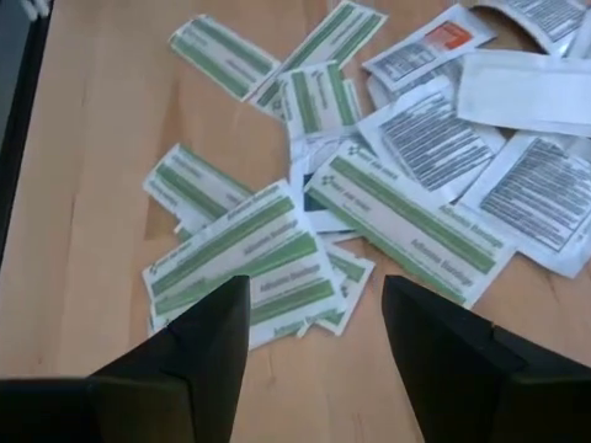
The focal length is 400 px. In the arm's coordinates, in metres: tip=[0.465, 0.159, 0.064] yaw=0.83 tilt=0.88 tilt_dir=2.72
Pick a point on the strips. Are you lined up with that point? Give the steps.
Strips: pixel (314, 289)
Going straight down, the gripper lands at: (365, 333)
Gap right in the image ≈ -0.020 m
Gap up in the image ≈ 0.020 m
Image right, in the arm's axes = (cos(yaw), sin(yaw)) = (cos(0.83), sin(0.83)) = (0.675, 0.738)
Image up, in the arm's axes = (-sin(yaw), cos(yaw)) = (-0.738, 0.675)
Move = gap right × image right + gap up × image up = -0.020 × (0.675, 0.738) + 0.020 × (-0.738, 0.675) = (-0.028, -0.001) m
Target = tip + move = (0.465, 0.159) + (-0.028, -0.001) = (0.437, 0.158) m
Length of the move = √((-0.028)² + (-0.001)²) = 0.028 m
Lined up (within 0.02 m)? 0.028 ≥ 0.02, so no
